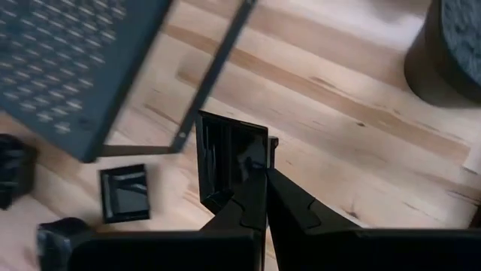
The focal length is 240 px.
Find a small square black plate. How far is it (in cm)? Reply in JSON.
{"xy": [125, 206], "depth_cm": 28.5}
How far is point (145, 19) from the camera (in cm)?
14.4
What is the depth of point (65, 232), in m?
0.275
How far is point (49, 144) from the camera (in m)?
0.318
